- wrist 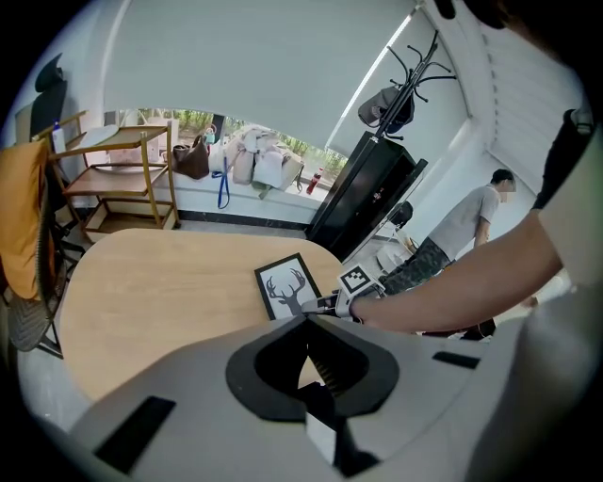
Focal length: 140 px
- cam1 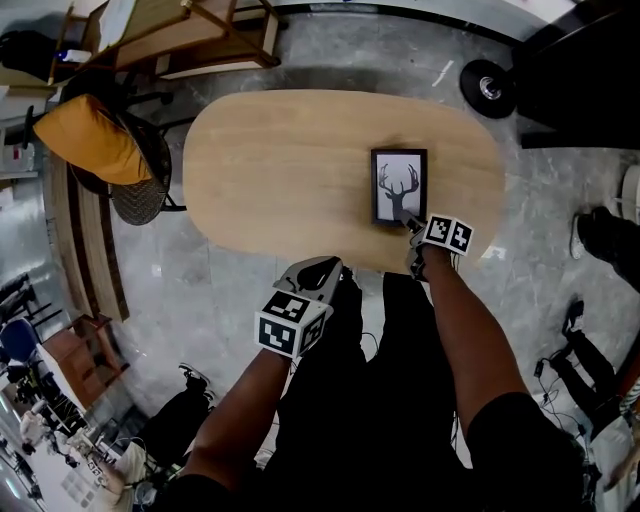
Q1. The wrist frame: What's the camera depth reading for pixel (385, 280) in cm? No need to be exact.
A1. 122

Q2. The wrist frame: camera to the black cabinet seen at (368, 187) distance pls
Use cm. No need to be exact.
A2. 81

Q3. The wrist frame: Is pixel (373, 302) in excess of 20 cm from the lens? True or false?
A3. True

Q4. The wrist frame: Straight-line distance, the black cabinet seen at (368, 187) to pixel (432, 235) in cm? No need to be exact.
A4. 63

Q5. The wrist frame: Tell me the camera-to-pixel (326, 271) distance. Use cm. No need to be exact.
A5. 56

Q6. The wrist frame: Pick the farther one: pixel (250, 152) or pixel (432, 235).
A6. pixel (432, 235)

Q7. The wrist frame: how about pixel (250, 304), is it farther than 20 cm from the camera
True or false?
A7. True

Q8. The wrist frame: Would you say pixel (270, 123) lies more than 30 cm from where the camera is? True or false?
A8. True

